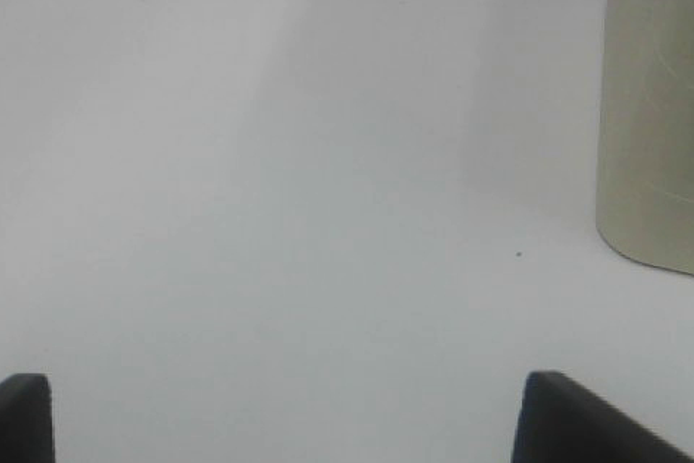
[request] Would the gripper still be short of the beige box at pixel x=674, y=117 after advancing 10 centimetres in the direction it points?
[reply] Yes
[request] Tell me if the beige box at pixel x=674, y=117 is further right than the fingers.
[reply] Yes
